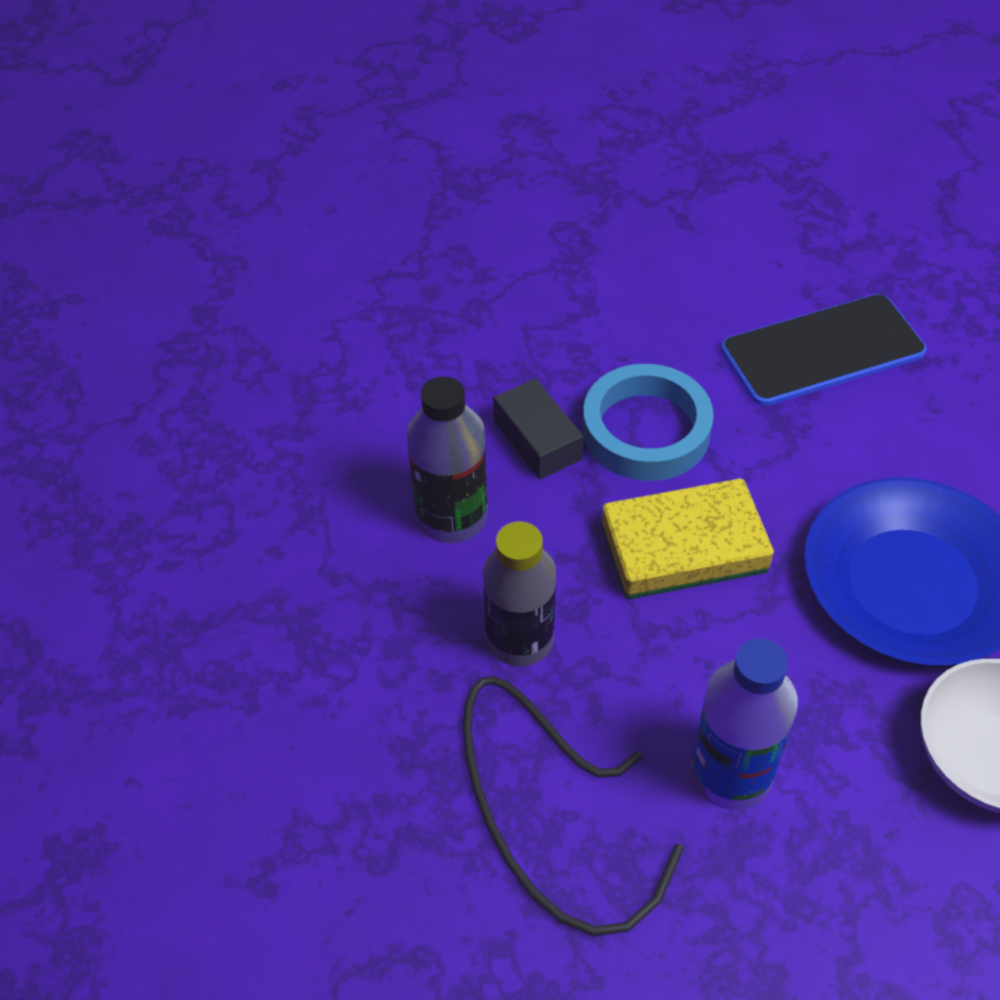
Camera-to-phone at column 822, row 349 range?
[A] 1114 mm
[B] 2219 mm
A

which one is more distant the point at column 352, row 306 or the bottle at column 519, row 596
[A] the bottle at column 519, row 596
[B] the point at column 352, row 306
B

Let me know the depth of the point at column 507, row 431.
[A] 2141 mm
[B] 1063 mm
B

